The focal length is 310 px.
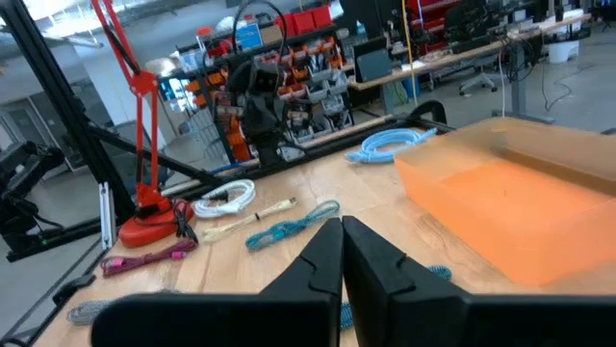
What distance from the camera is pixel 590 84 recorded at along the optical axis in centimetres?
328.3

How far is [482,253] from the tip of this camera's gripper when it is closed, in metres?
0.276

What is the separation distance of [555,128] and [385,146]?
0.351m

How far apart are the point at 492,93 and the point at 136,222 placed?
14.782 feet

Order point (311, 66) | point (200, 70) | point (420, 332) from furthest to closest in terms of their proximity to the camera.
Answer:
point (200, 70) > point (311, 66) > point (420, 332)

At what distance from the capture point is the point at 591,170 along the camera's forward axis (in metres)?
0.357

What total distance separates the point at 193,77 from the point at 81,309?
2.734 meters

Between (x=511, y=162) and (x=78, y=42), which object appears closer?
(x=511, y=162)

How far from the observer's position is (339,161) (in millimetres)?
709

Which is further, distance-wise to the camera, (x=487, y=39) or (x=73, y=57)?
(x=73, y=57)

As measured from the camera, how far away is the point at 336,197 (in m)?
0.548

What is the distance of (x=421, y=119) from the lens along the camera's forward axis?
763 mm

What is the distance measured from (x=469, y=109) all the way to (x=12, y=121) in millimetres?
6374

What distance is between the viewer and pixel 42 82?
60.4 centimetres

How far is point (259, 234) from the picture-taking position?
474mm

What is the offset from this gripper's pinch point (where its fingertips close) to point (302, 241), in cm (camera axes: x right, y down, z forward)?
(-2.0, 7.5, 33.8)

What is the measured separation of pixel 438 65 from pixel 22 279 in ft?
13.021

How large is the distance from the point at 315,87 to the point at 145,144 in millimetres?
1856

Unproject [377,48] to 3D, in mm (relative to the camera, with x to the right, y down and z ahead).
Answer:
(535, -995, 2423)

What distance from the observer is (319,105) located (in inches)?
96.85

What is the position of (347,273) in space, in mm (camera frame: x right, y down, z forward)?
(11, 28, 89)

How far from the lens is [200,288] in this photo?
1.353ft

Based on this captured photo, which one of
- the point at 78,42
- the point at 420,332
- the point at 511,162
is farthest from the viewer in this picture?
the point at 78,42

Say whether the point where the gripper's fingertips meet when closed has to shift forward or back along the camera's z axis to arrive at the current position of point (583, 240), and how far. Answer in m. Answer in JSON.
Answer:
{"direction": "forward", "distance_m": 0.144}

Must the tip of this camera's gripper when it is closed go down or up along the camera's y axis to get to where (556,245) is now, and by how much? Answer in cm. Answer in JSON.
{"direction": "down", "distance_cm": 3.7}

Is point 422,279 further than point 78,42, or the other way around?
point 78,42

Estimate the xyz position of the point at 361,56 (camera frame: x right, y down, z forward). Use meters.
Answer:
(0.403, -0.925, 2.401)
